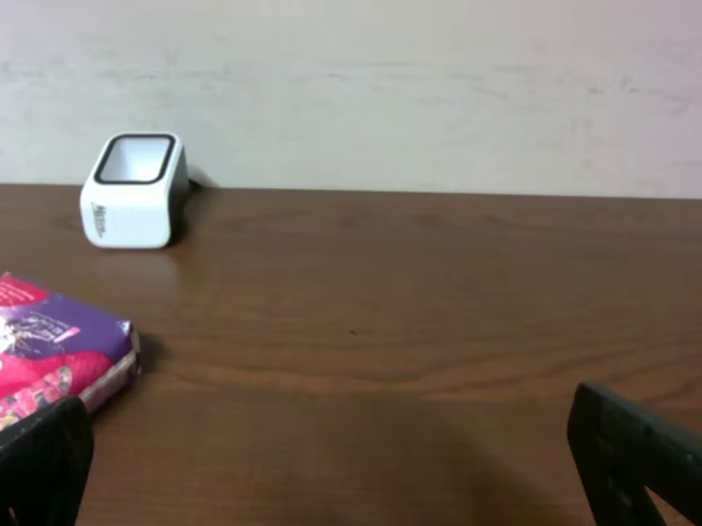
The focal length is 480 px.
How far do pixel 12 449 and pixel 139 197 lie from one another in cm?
41.9

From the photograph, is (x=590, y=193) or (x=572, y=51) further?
(x=590, y=193)

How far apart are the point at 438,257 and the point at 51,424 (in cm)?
42.9

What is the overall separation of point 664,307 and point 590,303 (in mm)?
64

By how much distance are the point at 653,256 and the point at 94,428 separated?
52.8 cm

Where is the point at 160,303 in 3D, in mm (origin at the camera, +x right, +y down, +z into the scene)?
(-166, 35, 402)

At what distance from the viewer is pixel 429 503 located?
0.851ft

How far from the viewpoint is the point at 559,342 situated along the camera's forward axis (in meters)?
0.379

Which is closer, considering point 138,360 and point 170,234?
point 138,360

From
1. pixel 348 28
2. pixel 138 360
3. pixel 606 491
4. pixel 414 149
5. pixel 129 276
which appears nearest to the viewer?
pixel 606 491

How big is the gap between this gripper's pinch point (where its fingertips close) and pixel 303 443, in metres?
0.209

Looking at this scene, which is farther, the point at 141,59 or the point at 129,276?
the point at 141,59

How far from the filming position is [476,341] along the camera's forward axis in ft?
1.234

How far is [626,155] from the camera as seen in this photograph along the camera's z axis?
1.974ft

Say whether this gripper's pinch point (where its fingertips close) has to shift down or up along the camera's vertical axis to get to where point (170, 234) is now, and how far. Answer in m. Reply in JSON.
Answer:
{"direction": "up", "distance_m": 0.063}

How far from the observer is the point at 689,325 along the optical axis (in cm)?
40.5

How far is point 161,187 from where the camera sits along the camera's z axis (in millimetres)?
452

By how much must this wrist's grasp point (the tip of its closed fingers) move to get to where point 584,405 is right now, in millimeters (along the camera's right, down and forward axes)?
(52, -7, 0)

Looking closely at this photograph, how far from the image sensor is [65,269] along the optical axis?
43.8cm

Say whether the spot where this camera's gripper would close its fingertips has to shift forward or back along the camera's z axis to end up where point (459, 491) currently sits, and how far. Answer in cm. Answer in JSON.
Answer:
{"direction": "forward", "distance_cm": 17.2}

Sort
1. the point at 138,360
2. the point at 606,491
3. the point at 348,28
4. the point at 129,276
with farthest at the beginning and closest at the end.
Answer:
the point at 348,28 → the point at 129,276 → the point at 138,360 → the point at 606,491

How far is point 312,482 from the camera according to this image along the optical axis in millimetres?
266

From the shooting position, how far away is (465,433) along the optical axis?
0.301m

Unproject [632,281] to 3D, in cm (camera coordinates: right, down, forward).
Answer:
(26.2, 1.7, 45.9)

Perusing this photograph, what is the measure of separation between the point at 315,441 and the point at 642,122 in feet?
1.786

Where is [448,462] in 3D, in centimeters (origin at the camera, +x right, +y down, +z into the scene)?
(5.6, 11.7, 28.2)

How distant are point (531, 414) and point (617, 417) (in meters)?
0.252
